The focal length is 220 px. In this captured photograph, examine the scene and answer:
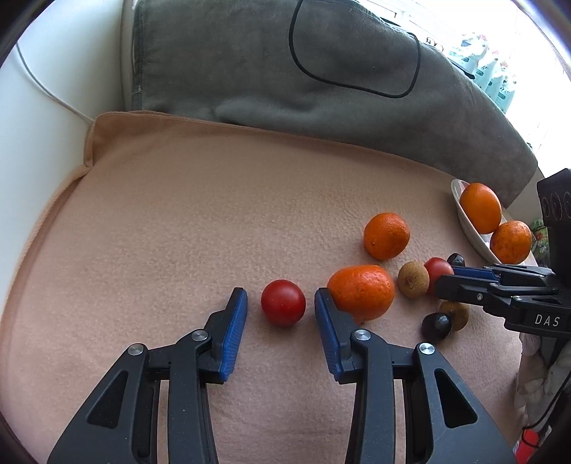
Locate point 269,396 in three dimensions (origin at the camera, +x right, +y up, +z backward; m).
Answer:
(-0.006, -0.078, -0.087)

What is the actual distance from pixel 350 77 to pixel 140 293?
27.4cm

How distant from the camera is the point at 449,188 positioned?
0.899 feet

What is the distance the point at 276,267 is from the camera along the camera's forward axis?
13.7 centimetres

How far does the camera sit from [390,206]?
0.206 m

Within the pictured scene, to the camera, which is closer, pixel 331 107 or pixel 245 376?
pixel 245 376

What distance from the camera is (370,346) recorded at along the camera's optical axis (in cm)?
6.8

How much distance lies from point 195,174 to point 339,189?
135 mm

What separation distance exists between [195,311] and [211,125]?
8.05 inches

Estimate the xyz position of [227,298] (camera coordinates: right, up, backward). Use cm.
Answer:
(-3.1, -3.5, -11.8)

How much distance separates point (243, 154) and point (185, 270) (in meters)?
0.137

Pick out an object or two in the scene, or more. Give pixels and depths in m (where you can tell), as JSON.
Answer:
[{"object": "black cable", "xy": [357, 88]}, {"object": "tangerine", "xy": [361, 292], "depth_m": 0.103}, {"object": "grey cushion", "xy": [286, 71], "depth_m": 0.185}, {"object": "small red tomato", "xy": [283, 302], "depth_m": 0.106}, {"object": "peach cloth", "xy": [196, 214], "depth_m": 0.152}]

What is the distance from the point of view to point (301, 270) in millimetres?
140

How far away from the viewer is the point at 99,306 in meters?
0.092

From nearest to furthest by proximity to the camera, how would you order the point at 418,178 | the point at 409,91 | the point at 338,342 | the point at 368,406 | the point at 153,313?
the point at 368,406, the point at 338,342, the point at 153,313, the point at 409,91, the point at 418,178

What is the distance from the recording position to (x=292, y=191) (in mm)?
188

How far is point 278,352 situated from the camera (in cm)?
10.4

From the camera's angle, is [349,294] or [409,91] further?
[409,91]
